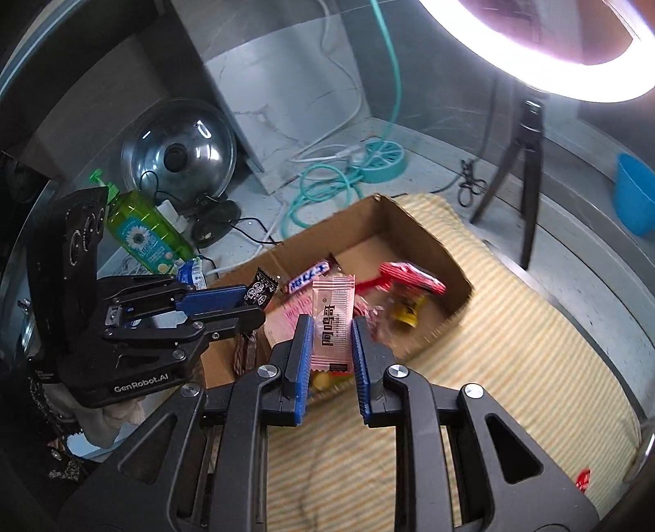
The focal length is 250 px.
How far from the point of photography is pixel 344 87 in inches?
18.23

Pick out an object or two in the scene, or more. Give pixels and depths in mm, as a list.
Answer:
- pink sachet (333,321): 119 mm

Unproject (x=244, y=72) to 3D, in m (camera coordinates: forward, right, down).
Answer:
(0.350, -0.154, -0.341)

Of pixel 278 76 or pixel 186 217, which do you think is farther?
pixel 186 217

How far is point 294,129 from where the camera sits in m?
0.48

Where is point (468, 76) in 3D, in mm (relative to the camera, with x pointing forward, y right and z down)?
(254, 205, -268)

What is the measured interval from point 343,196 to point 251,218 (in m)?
0.20

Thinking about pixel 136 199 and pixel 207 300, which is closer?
pixel 207 300

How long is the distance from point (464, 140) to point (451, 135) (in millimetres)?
30

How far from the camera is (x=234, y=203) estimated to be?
1.743ft

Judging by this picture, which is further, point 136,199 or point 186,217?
point 186,217

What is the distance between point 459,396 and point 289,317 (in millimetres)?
196

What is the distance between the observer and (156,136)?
0.45 m

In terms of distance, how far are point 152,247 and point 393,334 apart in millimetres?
408

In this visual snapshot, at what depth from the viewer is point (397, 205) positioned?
0.850 ft

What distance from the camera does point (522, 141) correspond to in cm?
18.0

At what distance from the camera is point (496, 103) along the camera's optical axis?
246 mm

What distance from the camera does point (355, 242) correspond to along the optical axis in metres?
0.32
